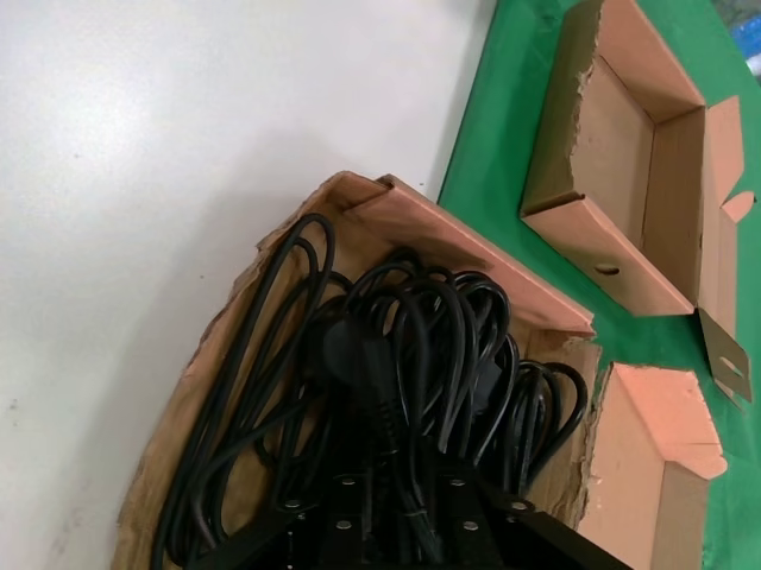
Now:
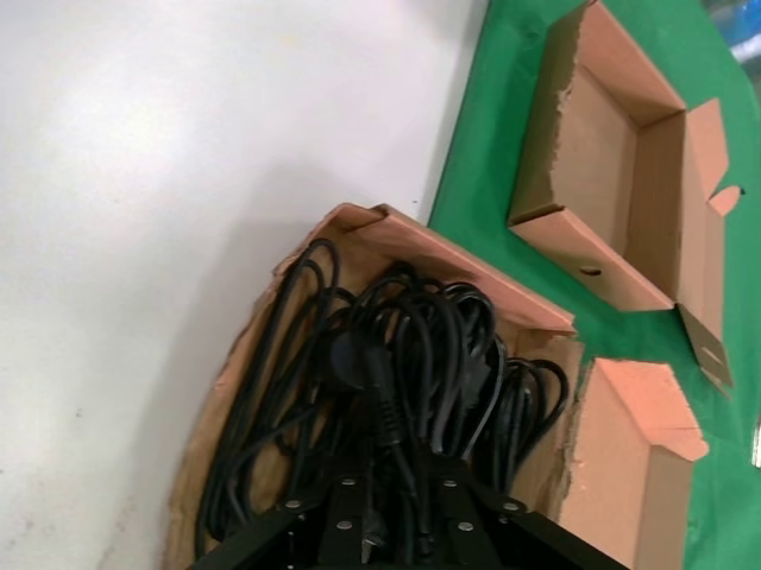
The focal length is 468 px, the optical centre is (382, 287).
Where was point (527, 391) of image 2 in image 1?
[540, 397]
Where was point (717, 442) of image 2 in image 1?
[732, 460]
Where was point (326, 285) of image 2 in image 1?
[319, 268]
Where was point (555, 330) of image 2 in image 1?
[572, 331]
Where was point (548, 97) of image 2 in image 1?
[566, 81]
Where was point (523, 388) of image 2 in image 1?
[537, 394]
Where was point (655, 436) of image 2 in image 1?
[671, 451]
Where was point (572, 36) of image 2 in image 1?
[592, 18]
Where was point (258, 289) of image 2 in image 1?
[241, 268]
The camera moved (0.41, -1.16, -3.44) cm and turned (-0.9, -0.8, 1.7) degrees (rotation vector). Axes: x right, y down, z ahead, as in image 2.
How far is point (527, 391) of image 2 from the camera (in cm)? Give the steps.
Same point in image 1: (540, 397)
Lens distortion: small
Corrected for the turn = (540, 397) rotated by (0.9, 0.8, -1.7) degrees = (550, 385)
Parallax in x = 550 - 527 = 23 px
Pixels from centre = 550 - 382 = 168 px
Depth = (focal length * move right - pixels from centre * move ahead) / parallax = (468 * 0.41 - 168 * (-3.44)) / 23 = (191.88 - (-577.92)) / 23 = 769.8 / 23 = 33.5 cm
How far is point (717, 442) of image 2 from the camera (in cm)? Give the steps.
Same point in image 1: (732, 460)
Lens distortion: small
Corrected for the turn = (732, 460) rotated by (0.9, 0.8, -1.7) degrees = (745, 443)
Parallax in x = 745 - 717 = 28 px
Pixels from centre = 745 - 382 = 363 px
Depth = (focal length * move right - pixels from centre * move ahead) / parallax = (468 * 0.41 - 363 * (-3.44)) / 28 = (191.88 - (-1248.72)) / 28 = 1440.6 / 28 = 51.4 cm
